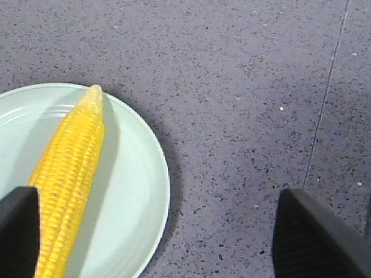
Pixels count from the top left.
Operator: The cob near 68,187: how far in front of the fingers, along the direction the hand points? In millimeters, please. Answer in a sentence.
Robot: Along the gripper's pointing direction, the cob near 68,187 lies ahead of the fingertips by 195 millimeters.
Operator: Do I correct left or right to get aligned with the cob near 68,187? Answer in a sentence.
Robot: To line up with the cob near 68,187, the gripper must shift left.
